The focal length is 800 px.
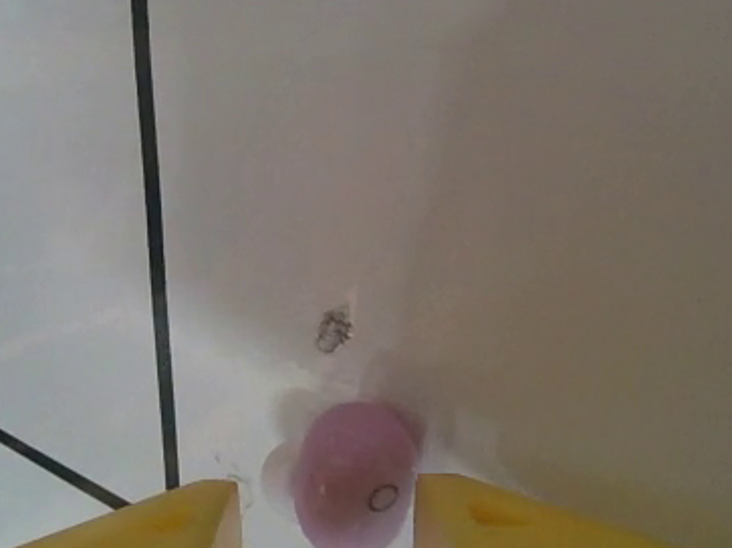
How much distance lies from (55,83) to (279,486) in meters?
0.079

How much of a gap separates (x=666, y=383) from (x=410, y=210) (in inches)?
1.38

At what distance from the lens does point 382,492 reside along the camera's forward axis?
4.18 inches

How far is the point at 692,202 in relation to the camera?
81 millimetres

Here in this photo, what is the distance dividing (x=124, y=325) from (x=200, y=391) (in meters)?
0.021

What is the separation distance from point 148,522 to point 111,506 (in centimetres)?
9.0

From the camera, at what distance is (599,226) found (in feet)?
0.285

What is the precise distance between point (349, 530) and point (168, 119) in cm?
6.6

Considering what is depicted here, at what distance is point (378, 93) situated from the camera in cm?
9.8

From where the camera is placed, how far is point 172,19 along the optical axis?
0.115 metres

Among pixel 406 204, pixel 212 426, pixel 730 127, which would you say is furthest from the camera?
pixel 212 426

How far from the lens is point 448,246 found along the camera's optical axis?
0.098 metres

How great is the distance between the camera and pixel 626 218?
0.085 meters

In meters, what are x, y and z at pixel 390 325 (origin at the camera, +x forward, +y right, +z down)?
(0.107, 0.003, 0.007)

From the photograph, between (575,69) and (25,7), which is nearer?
(575,69)

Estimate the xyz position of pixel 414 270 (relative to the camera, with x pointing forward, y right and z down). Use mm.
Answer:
(102, 6, 0)

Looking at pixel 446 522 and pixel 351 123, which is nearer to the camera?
pixel 446 522

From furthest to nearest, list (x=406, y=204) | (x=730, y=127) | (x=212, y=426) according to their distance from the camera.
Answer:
(x=212, y=426), (x=406, y=204), (x=730, y=127)

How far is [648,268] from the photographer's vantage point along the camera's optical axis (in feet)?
0.280

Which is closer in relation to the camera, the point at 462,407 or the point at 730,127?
the point at 730,127

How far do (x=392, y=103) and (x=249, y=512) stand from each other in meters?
0.075

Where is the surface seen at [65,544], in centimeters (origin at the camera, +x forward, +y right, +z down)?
(7.3, -2.8, 2.5)

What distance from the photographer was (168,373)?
13.8cm
